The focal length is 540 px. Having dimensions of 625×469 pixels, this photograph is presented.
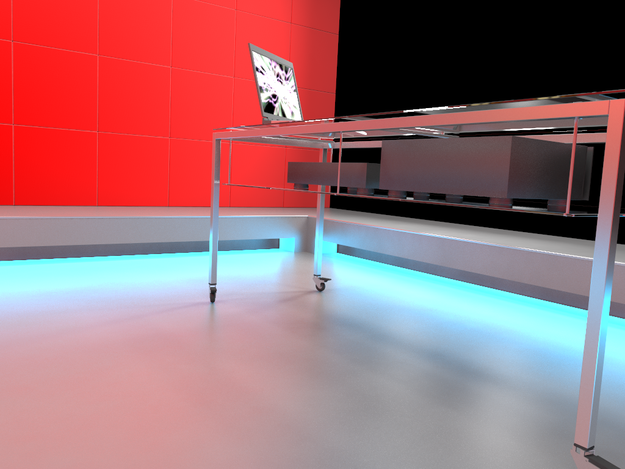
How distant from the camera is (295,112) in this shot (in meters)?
2.13

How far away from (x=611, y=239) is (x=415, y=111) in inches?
20.7

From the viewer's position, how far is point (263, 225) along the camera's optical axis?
139 inches

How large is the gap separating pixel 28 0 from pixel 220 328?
8.88 ft

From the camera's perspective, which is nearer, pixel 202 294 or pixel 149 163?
pixel 202 294

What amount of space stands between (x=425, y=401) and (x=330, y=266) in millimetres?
1913

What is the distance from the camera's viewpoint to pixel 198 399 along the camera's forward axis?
1248mm

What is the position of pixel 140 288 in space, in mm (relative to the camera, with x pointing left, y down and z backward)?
(754, 236, -2368)

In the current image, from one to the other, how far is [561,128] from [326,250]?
2383mm

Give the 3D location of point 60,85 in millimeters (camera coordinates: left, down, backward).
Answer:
(1617, -956, -3467)

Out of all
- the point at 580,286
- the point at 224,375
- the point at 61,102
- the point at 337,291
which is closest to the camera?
the point at 224,375

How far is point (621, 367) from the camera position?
1619 mm

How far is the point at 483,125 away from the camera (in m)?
1.48

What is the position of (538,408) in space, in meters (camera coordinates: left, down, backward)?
(-0.54, 0.42, -1.29)

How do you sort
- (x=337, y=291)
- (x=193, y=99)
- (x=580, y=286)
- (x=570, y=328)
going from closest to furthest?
(x=570, y=328), (x=580, y=286), (x=337, y=291), (x=193, y=99)

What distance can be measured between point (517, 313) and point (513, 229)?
1.22m

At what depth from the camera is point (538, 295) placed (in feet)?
8.40

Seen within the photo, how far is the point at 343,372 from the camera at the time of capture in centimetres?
147

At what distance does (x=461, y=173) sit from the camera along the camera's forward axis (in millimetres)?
1342

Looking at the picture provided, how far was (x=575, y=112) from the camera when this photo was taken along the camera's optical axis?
0.95 meters

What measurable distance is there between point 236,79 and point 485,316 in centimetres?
283

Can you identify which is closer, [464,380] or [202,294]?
[464,380]

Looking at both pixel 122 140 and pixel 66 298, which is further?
pixel 122 140
